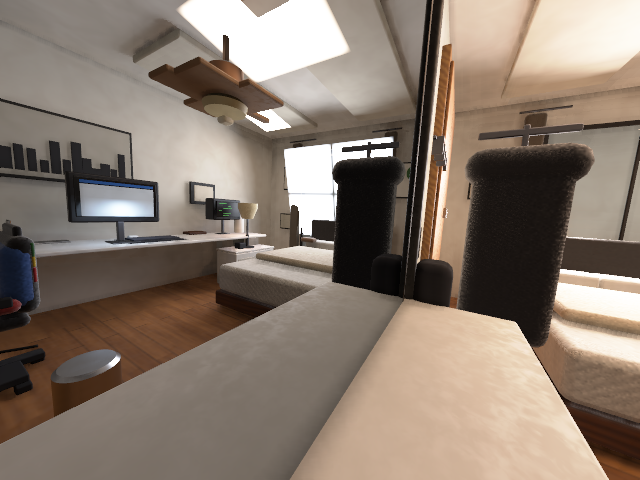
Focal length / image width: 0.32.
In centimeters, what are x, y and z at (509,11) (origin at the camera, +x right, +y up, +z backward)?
(145.7, 175.7, -178.5)

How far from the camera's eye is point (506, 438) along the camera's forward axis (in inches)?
15.57

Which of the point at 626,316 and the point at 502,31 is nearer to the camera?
the point at 626,316

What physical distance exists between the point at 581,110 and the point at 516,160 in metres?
3.005

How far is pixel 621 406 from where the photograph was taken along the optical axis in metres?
1.231

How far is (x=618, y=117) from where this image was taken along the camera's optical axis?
2726mm

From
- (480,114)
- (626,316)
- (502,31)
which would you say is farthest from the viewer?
(480,114)

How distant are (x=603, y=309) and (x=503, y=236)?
124.4cm

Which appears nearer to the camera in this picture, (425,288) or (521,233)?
(425,288)

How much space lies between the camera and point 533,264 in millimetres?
1224

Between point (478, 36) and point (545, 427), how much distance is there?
285.4cm

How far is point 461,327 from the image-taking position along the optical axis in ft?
2.602

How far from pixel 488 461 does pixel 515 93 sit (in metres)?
3.809

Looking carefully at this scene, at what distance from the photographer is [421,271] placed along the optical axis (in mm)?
1005

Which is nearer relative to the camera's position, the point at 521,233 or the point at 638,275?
the point at 521,233

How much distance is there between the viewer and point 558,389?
1397 mm

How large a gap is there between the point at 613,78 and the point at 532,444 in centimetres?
412.4

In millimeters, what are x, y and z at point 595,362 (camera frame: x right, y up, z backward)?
(1507, -670, -1270)

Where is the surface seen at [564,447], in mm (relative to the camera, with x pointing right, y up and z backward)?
(405, -344, -385)

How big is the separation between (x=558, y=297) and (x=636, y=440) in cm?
96.4

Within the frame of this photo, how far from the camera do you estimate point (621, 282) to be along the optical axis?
2.347 m

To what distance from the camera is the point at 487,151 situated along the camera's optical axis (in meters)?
1.294

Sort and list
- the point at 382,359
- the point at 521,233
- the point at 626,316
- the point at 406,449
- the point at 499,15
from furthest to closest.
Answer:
the point at 499,15
the point at 626,316
the point at 521,233
the point at 382,359
the point at 406,449
